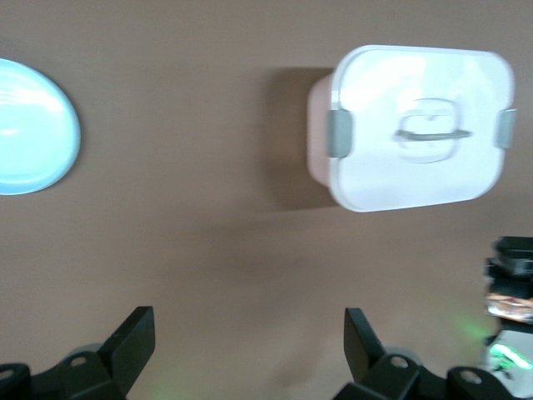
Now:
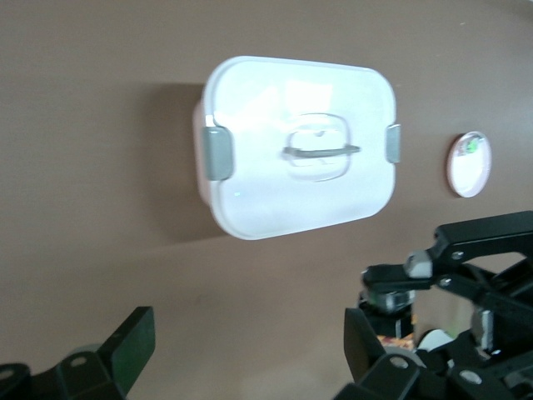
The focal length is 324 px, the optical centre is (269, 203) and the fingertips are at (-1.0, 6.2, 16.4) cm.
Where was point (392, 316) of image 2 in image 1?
[520, 279]
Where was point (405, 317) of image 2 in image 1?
[530, 283]
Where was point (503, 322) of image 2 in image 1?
out of view
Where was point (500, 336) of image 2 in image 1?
out of view
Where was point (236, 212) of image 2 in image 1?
[352, 187]
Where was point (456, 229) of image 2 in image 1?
out of view
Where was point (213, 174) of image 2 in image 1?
[335, 152]
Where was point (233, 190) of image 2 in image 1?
[351, 167]
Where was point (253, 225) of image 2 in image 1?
[364, 199]
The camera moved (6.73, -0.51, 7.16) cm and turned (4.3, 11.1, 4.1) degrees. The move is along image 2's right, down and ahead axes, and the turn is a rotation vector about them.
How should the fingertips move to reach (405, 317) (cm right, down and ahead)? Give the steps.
Match in image 1: (530, 283)
Lens distortion: small
Corrected for the turn = (530, 283) rotated by (-4.3, -11.1, -4.1) degrees = (448, 283)
Shift in x = 448 − 405 = 43 px
Pixels from centre = 448 − 269 = 179 px
Depth = (focal length × move right − pixels from centre × move ahead) / shift = (324 × 6.73 − 179 × 7.16) / 43 = (2180.52 − 1281.64) / 43 = 898.88 / 43 = 20.9 cm
Right of the camera = (x − centre x) × depth / focal length = (405 − 269) × 20.9 / 324 = 8.8 cm
Down from the camera = (y − centre y) × depth / focal length = (317 − 203) × 20.9 / 324 = 7.4 cm
Offset = (right, down, depth) − fingertips = (8.8, 7.4, 20.9) − (-1.0, 6.2, 16.4) = (9.8, 1.2, 4.5) cm
Is that point where the fingertips would close? no
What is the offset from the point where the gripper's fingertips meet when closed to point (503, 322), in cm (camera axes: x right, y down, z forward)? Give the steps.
Match in image 1: out of view, so can't triangulate
Depth by eye ≈ 19.3 cm
Right of the camera ≈ 14.1 cm
Down from the camera ≈ 7.1 cm
Offset = (right, down, depth) − fingertips = (14.1, 7.1, 19.3) − (-1.0, 6.2, 16.4) = (15.1, 0.9, 2.9) cm
Is that point where the fingertips would close? no
